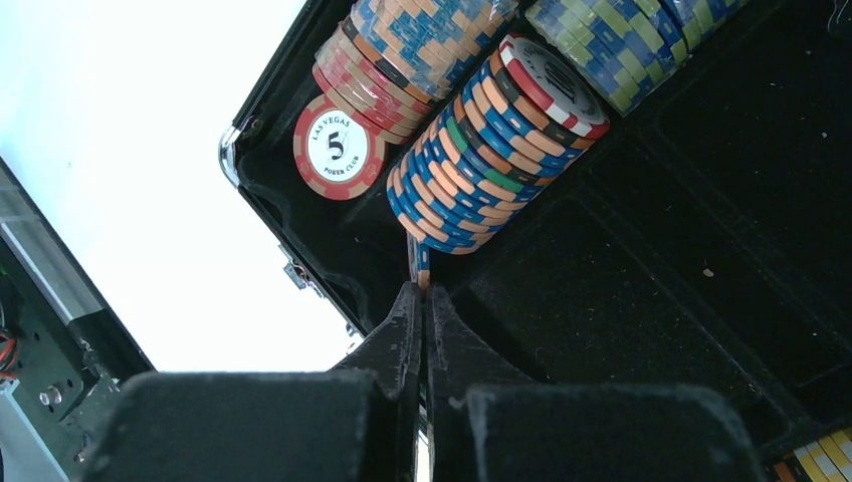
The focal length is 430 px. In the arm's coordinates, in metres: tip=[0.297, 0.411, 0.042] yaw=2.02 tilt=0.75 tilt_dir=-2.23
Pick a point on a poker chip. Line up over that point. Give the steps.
Poker chip: pixel (339, 151)
Where the gripper would land: (439, 278)
Error right in the picture: about -0.038 m
Error up in the picture: about 0.045 m
Picture right, in the arm's axes = (cos(yaw), sin(yaw)) = (cos(2.02), sin(2.02)) = (-0.434, 0.901)
Picture up, in the arm's axes = (-sin(yaw), cos(yaw)) = (-0.901, -0.434)
Move = error right * picture right + error up * picture up = -0.038 * (-0.434, 0.901) + 0.045 * (-0.901, -0.434) = (-0.024, -0.054) m
New position = tip + move = (0.297, 0.411) + (-0.024, -0.054) = (0.273, 0.357) m
Distance to move = sqrt((-0.024)^2 + (-0.054)^2) = 0.059 m
Already lined up (within 0.02 m)? 0.059 >= 0.02, so no
